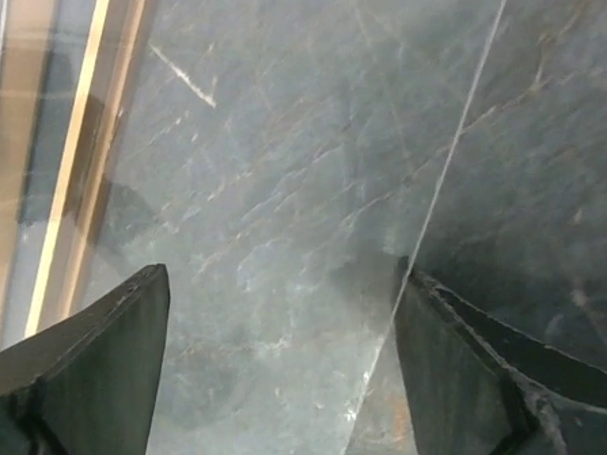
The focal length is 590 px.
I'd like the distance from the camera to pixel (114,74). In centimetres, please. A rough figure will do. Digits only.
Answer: 27
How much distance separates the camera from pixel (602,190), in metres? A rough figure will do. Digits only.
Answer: 0.12
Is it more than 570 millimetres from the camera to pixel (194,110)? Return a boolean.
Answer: false
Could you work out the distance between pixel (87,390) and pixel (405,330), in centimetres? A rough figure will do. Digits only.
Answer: 7
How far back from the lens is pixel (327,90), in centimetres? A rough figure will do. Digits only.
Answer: 18
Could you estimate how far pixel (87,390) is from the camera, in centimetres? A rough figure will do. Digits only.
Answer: 8
